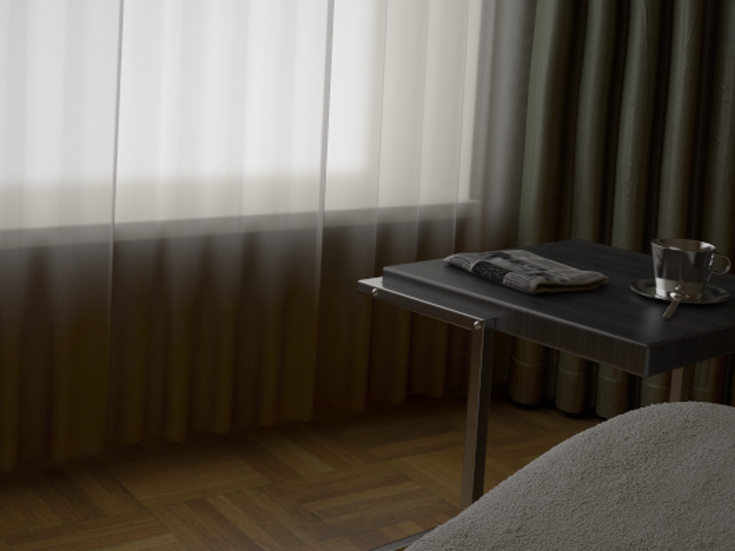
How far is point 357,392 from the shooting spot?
272cm

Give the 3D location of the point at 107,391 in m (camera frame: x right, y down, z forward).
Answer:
(-0.50, 0.22, 2.40)

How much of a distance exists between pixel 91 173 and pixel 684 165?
4.16 feet

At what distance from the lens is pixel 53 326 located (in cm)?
232

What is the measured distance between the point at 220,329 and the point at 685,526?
1487 millimetres

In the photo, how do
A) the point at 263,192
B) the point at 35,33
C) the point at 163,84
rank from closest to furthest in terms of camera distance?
the point at 35,33, the point at 163,84, the point at 263,192

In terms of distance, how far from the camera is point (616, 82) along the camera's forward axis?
2747 millimetres

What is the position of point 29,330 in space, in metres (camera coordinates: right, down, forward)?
(-0.63, 0.10, 2.32)

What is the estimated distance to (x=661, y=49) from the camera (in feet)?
8.84

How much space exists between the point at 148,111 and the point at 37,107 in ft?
0.69

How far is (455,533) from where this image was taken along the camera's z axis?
4.05 feet

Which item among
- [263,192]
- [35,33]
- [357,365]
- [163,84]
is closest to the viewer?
[35,33]

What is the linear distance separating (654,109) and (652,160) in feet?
0.41

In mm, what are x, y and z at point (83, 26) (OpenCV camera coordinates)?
(-518, -453, 2202)

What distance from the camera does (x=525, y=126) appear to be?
285cm

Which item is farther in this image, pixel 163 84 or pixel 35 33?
pixel 163 84

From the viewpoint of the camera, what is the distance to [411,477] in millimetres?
2487

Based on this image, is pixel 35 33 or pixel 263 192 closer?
pixel 35 33

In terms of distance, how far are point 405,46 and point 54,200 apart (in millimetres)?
834

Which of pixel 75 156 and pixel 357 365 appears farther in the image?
pixel 357 365

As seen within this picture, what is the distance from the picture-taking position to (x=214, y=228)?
8.13ft

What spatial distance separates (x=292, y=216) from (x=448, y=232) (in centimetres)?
40

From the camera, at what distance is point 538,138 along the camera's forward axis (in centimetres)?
277
